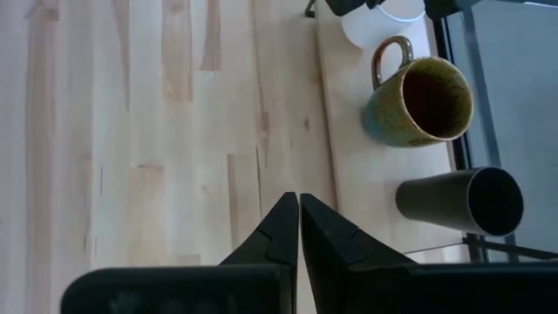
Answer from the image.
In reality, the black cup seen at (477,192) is 6.5 centimeters wide.
